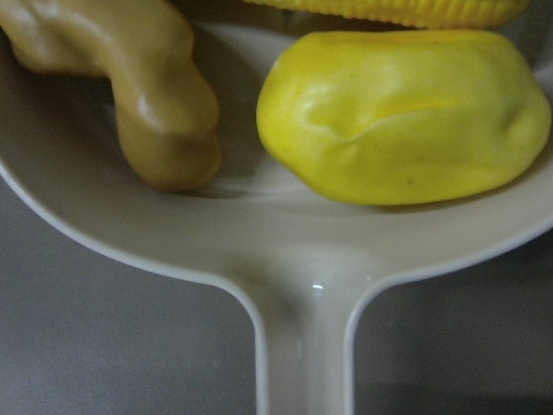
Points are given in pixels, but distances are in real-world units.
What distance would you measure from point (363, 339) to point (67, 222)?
0.465 feet

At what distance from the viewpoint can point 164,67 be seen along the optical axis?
149 mm

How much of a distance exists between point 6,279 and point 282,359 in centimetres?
15.5

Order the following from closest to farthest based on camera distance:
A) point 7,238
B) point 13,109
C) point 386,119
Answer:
point 386,119 → point 13,109 → point 7,238

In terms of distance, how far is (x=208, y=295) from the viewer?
21.0cm

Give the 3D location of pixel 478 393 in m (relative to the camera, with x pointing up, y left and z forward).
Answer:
(-0.091, -0.099, 0.212)

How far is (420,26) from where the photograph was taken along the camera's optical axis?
5.96 inches

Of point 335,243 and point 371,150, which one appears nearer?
point 371,150

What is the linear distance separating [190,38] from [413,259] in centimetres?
11.0

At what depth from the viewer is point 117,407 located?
0.762 feet

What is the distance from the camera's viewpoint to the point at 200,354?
0.219 metres

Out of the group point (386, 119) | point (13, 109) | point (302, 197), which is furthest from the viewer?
point (302, 197)

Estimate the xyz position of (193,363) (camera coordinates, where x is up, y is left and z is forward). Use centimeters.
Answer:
(-8.0, 4.3, 22.1)

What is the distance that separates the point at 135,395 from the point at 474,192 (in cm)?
19.5

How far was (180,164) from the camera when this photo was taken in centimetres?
16.7

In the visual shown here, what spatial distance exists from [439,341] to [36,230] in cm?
20.1

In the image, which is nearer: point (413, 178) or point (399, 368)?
point (413, 178)

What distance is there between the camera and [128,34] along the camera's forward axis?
145 mm

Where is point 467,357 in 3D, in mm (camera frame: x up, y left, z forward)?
(-72, -91, 207)

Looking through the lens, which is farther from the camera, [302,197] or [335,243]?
[302,197]

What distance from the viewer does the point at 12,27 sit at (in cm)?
14.8

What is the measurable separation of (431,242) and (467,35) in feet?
0.226

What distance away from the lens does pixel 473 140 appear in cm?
14.0
